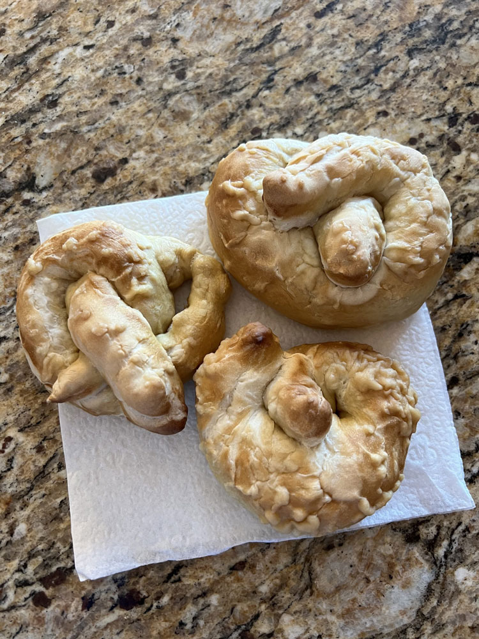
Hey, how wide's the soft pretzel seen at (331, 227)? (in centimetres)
11.2
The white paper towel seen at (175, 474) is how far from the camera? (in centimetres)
36.4
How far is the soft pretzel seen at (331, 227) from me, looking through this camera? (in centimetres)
34.3
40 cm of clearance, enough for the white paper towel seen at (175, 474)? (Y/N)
Y
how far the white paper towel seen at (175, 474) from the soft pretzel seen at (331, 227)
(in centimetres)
13.4
